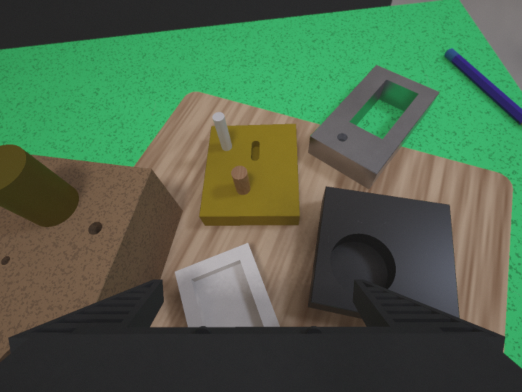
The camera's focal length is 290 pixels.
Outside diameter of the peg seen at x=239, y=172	1.1 cm
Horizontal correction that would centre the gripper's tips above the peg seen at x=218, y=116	12.1 cm
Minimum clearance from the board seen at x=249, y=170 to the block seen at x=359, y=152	1.0 cm
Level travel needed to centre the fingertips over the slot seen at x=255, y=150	11.3 cm
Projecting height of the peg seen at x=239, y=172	2.2 cm
